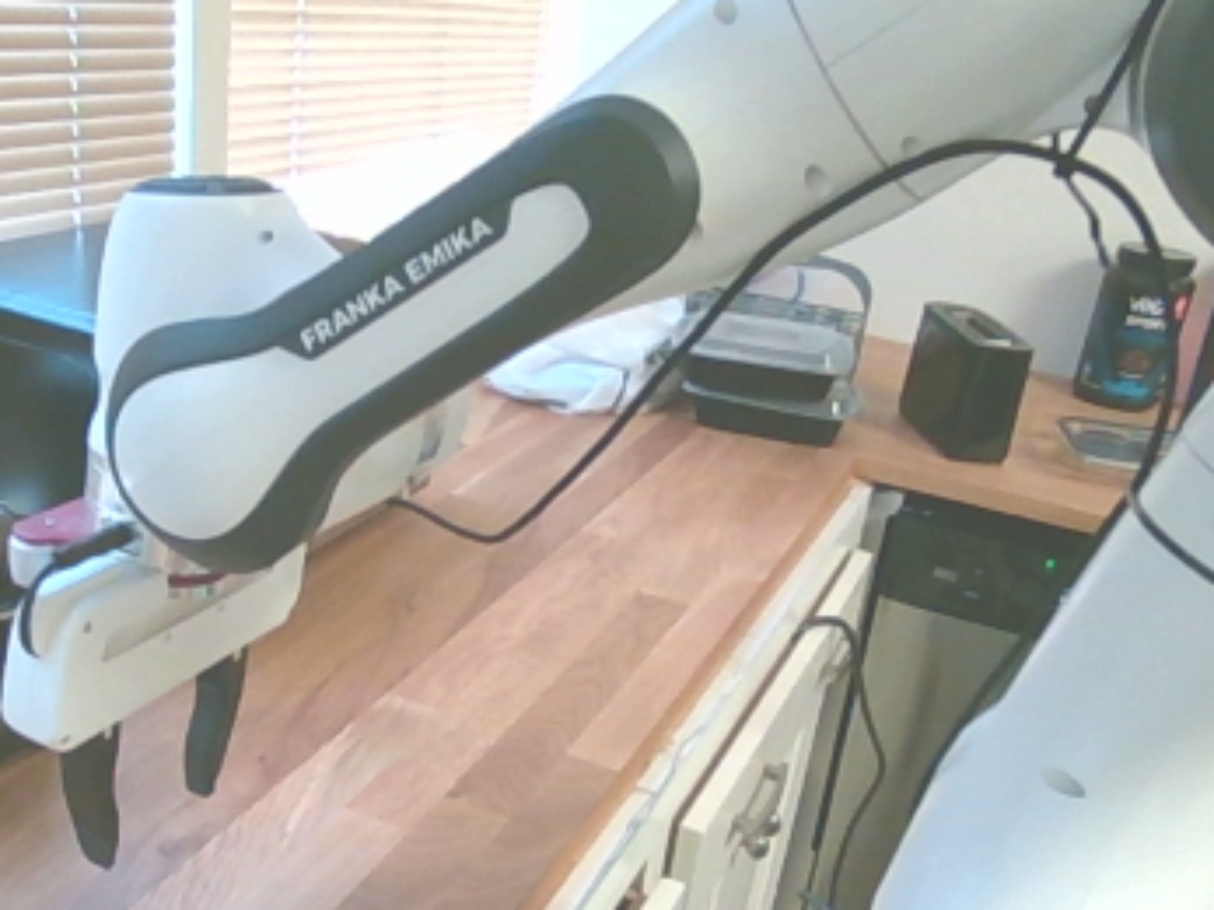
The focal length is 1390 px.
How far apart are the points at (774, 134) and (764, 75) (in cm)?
1.9
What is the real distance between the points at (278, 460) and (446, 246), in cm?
10.2
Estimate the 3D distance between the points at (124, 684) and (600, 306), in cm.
32.1
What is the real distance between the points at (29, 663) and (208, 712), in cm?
16.2
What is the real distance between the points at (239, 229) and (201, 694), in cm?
28.3
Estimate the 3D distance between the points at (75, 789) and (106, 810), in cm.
1.9
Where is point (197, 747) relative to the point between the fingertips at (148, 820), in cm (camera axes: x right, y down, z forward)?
2.2, -3.8, 2.2
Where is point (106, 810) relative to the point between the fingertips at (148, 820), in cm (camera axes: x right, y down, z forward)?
-0.5, -1.5, -6.2
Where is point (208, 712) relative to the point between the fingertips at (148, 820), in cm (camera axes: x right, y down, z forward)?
3.1, -5.9, 1.0
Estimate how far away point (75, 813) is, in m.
0.719
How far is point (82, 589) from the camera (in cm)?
63.5
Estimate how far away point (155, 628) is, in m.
0.687
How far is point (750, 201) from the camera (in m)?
0.474
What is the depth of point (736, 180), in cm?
47.0
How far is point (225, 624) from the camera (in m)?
0.739
